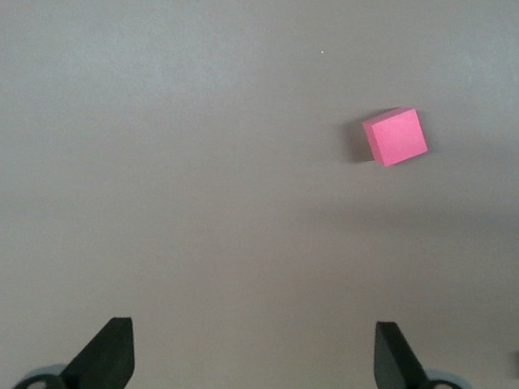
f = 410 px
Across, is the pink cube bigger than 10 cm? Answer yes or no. no
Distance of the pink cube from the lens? 53.0 cm
